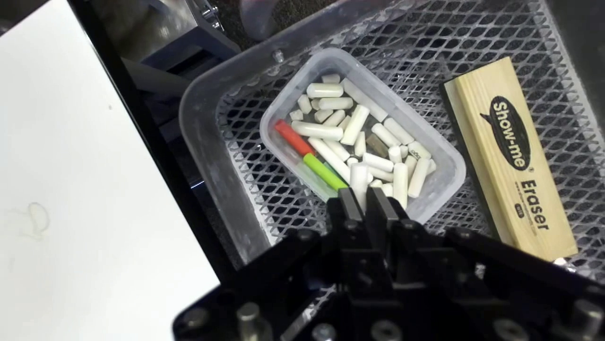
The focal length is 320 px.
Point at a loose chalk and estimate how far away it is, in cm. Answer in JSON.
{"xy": [325, 90], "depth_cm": 25.9}
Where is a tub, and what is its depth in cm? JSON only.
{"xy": [447, 166], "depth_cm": 24.6}
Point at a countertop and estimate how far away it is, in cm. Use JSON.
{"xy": [80, 190], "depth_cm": 22.6}
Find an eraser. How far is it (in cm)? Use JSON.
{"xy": [515, 166], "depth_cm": 23.3}
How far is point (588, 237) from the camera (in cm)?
26.6
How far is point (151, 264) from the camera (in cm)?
22.6
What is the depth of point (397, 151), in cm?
26.2
